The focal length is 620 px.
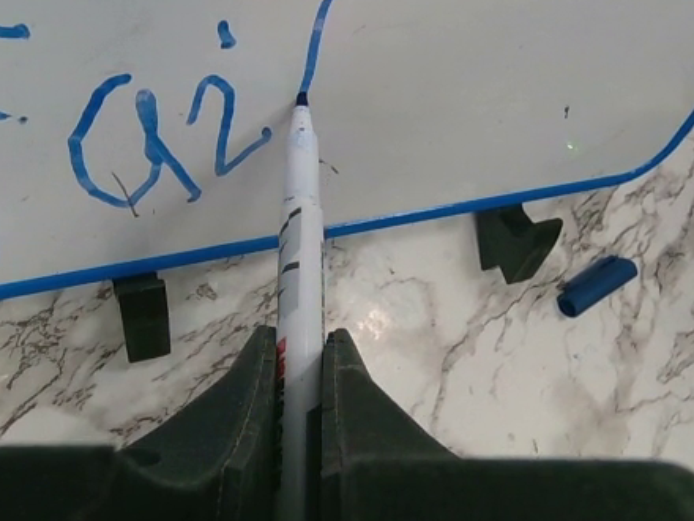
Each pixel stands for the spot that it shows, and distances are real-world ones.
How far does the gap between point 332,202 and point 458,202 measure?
0.167 feet

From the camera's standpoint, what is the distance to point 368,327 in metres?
0.24

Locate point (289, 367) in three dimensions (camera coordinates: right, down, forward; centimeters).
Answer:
(-1.1, 2.1, 12.1)

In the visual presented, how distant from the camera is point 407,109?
0.579 ft

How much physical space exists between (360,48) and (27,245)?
9.9 centimetres

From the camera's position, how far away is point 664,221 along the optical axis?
0.31 metres

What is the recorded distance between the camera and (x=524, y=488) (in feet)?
0.11

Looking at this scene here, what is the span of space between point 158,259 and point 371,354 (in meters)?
0.09

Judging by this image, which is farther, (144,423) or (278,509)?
(144,423)

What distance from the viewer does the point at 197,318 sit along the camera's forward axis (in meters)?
0.21

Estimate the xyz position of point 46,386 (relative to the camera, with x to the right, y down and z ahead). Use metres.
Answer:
(-0.092, 0.039, 0.187)

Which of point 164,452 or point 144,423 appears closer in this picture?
point 164,452

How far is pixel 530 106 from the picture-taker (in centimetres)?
19.5

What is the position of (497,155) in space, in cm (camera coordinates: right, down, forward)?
(5.0, -3.5, 20.7)

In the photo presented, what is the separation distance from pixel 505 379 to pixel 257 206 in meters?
0.14

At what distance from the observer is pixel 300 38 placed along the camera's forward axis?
5.73 inches

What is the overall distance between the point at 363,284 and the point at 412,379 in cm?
4.3

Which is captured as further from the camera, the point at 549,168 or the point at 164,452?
the point at 549,168

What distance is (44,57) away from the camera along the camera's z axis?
12.6 centimetres

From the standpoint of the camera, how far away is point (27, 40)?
122mm

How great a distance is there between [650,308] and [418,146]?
0.591 feet

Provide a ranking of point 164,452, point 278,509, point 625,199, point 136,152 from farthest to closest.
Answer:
point 625,199
point 136,152
point 278,509
point 164,452

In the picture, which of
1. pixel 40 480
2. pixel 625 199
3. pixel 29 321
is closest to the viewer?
pixel 40 480
